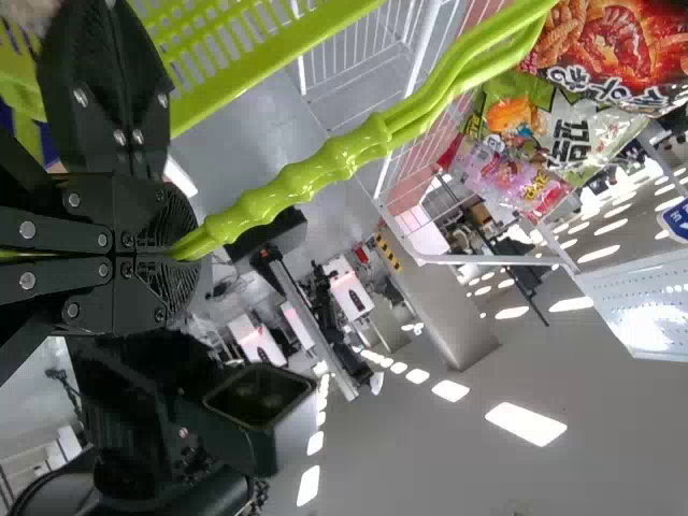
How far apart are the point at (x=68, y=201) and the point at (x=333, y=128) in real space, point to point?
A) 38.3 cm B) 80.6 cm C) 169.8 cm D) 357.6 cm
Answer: B
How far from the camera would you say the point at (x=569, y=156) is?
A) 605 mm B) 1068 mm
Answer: A
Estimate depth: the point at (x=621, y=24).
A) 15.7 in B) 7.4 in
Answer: A
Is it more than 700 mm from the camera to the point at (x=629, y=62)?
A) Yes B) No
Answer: B
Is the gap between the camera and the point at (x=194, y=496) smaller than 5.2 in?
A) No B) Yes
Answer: A
